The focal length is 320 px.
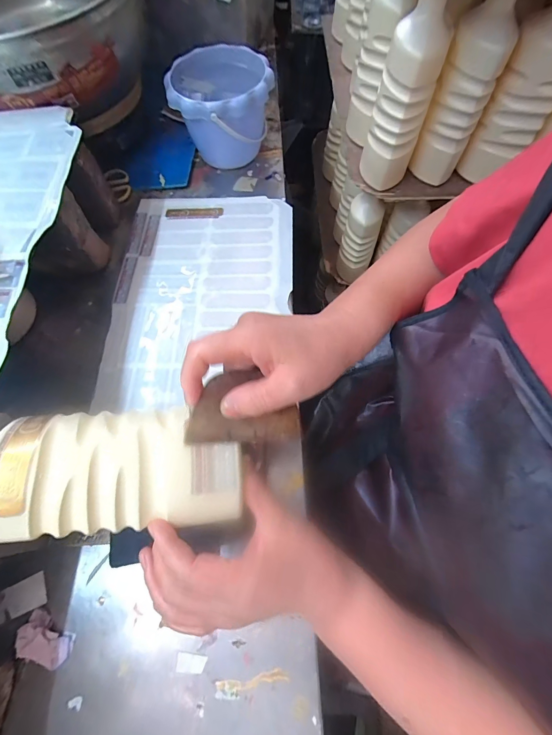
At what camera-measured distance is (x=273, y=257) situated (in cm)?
47.8

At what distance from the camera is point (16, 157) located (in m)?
0.381

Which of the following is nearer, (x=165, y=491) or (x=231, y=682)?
(x=165, y=491)

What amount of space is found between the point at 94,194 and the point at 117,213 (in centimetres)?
5.4

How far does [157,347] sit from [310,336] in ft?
0.876

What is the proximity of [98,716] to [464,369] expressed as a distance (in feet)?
1.427

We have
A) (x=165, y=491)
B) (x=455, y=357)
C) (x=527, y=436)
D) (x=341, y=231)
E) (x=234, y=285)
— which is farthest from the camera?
(x=341, y=231)

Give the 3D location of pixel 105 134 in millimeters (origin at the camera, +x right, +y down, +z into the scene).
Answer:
(-283, -386, 527)

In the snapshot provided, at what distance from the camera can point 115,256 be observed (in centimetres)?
48.6

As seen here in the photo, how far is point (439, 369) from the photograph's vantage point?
0.223 metres

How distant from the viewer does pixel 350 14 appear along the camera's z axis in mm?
637

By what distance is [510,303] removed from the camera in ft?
0.627

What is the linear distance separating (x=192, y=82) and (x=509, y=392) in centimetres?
63.3

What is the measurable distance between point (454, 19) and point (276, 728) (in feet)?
2.702

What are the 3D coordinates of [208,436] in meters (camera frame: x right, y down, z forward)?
(-0.052, 0.052, 0.242)

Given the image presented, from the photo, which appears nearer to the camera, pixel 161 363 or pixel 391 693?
pixel 391 693

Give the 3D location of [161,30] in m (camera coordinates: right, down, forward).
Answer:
(-0.223, -0.655, 0.617)

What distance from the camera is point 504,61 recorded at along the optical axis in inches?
15.05

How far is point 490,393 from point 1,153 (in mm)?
573

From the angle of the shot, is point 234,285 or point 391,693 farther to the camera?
point 234,285

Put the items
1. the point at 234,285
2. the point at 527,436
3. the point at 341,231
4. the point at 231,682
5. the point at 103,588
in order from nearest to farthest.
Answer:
1. the point at 527,436
2. the point at 231,682
3. the point at 103,588
4. the point at 234,285
5. the point at 341,231

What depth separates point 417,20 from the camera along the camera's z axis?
1.134 feet

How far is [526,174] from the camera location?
215mm
